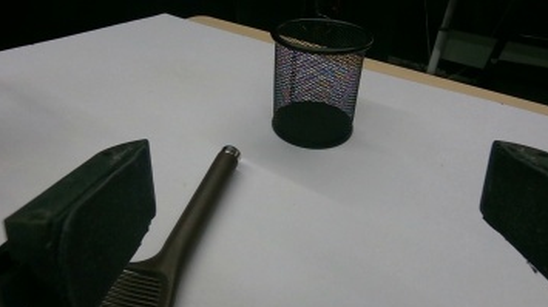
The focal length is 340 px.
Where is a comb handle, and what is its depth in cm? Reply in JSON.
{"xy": [192, 216], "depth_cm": 22.2}
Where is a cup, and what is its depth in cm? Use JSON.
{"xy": [318, 82], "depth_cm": 27.8}
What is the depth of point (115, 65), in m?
0.450
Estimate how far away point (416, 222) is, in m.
0.246
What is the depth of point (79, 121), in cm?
33.5
